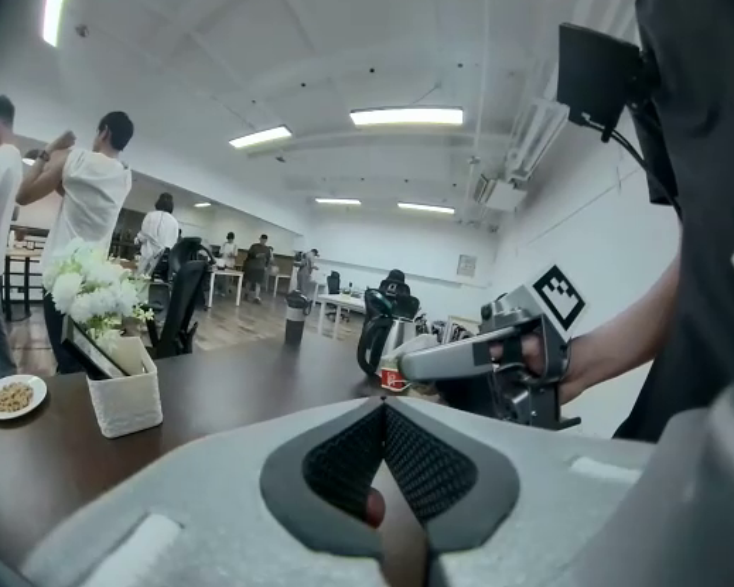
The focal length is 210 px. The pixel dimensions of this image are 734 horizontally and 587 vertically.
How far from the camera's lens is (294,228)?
5632mm

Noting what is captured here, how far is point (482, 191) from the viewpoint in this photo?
3.082 metres

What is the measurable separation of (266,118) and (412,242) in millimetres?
4082

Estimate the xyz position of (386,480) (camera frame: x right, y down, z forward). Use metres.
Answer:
(0.028, 0.317, 0.294)

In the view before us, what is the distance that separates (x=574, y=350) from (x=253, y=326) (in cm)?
392.4

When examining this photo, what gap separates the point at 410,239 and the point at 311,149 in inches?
119.24

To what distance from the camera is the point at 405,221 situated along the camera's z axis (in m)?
5.217

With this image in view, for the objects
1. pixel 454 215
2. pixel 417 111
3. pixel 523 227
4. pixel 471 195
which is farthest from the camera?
pixel 454 215

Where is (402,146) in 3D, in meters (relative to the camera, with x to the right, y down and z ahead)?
(0.565, -2.514, 3.193)

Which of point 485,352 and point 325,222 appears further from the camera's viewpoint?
point 325,222

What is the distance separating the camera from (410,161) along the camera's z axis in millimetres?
3598

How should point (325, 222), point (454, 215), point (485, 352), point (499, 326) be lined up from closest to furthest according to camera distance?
point (485, 352), point (499, 326), point (454, 215), point (325, 222)

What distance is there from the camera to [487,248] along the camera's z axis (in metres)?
4.714

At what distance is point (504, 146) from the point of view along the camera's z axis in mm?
2505

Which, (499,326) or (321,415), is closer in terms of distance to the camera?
(321,415)

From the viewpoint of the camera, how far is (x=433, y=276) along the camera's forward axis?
503.0 centimetres

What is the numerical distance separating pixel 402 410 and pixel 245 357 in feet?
2.357

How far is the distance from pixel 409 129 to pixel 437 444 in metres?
3.760

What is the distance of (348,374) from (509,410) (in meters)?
0.582

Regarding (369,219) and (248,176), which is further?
(369,219)

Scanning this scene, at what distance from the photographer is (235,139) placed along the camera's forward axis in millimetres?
2662

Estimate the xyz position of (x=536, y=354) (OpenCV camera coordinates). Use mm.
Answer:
(145, 53, 149)

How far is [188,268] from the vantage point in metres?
0.739
